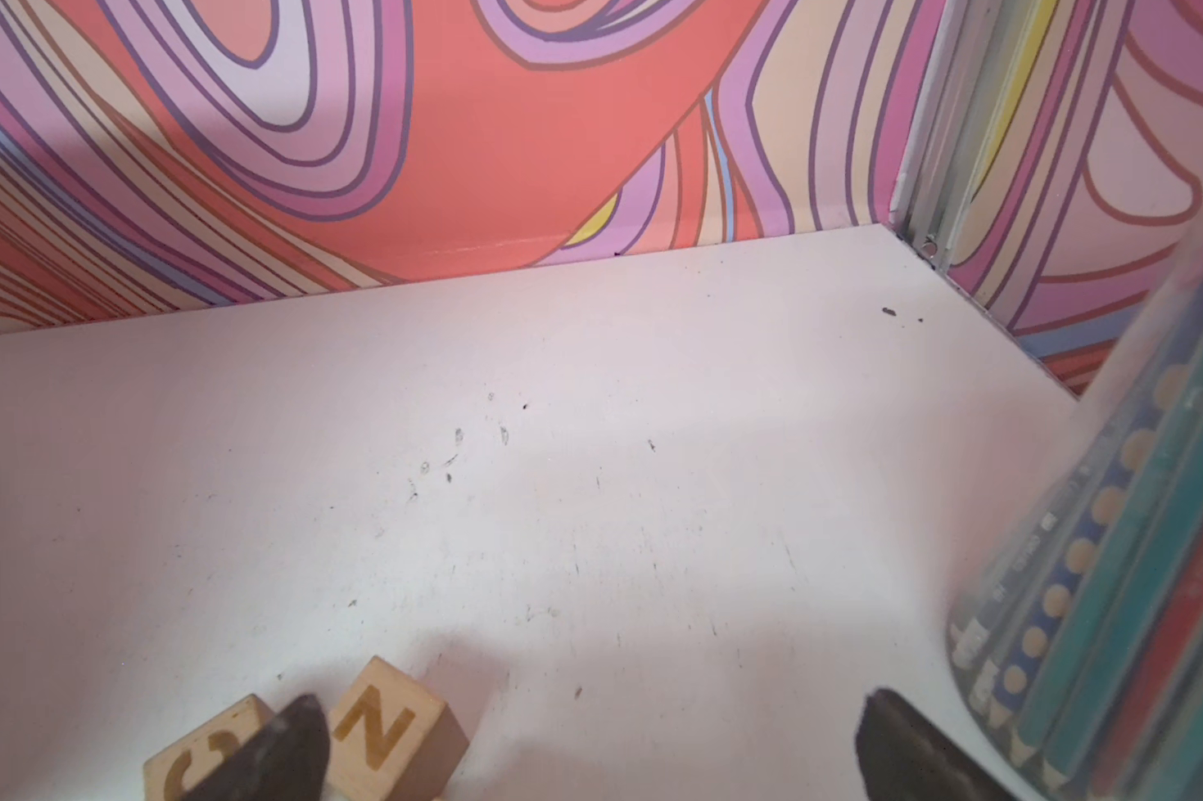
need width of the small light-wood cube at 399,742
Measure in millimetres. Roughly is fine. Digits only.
39
